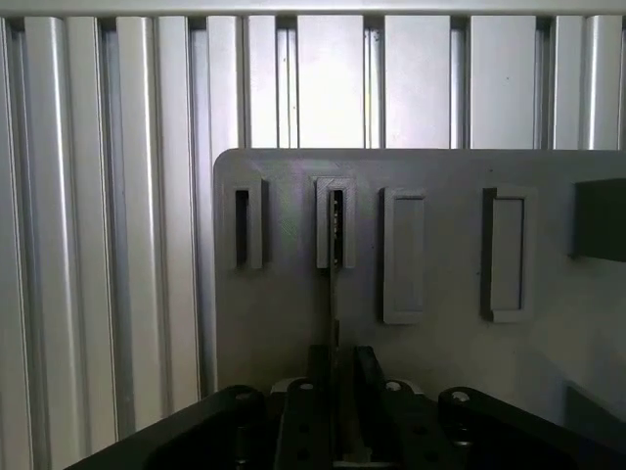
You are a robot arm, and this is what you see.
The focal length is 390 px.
The Euclidean distance from the grey fixture plate at pixel 293,322 to the spot at pixel 284,319 measures 0.5 centimeters.
The grey fixture plate at pixel 293,322 lies at roughly 17.2 centimeters from the camera.
The spot at pixel 501,267 sits 16.6 centimeters from the camera.
